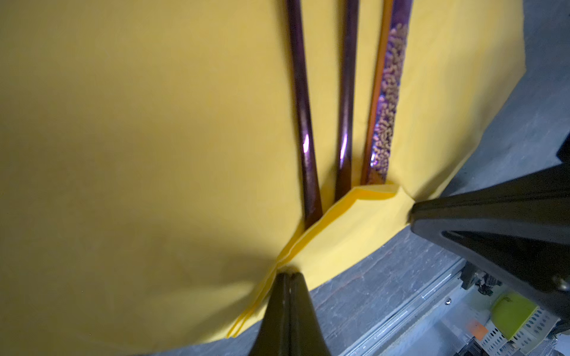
How far away from the viewer does the point at (366, 82) sit? Measure in m. around 0.071 m
What's the range from the camera to the point at (441, 244)? Measure in m. around 0.119 m
Work out how far the point at (417, 14) is from the camera's viewpoint. Measure in m. around 0.071 m
depth from camera for the point at (373, 45)
Measure in m. around 0.067 m
Please compare the point at (308, 284) and the point at (283, 122) and say which is nearer to the camera. the point at (283, 122)
I want to know how far the point at (264, 275) is from the camera. Measure in m. around 0.085 m
What's the straight distance from the point at (417, 14) over to the point at (366, 82)? Measure in m. around 0.029 m
Measure how far the point at (283, 122) and the point at (264, 275) are from each other. Measure in m. around 0.061 m
